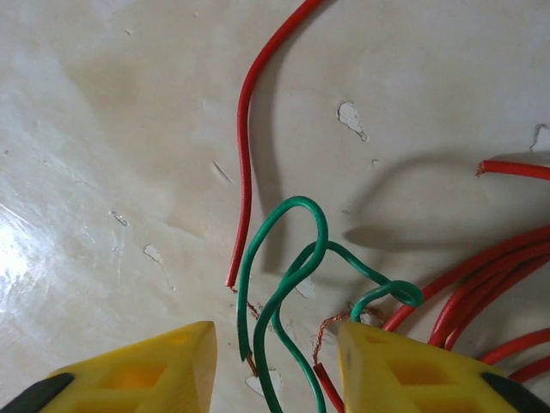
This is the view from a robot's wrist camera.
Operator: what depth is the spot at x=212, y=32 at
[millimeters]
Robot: Around 98 mm.
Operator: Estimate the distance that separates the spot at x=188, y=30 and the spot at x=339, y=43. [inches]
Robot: roughly 2 in
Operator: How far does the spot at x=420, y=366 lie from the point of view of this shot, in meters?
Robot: About 0.07 m.
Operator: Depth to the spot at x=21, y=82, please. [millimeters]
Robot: Its depth is about 115 mm.
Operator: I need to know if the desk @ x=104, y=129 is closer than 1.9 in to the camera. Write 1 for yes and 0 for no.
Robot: 0
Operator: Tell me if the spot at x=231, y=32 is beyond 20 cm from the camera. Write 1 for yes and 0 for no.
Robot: 0
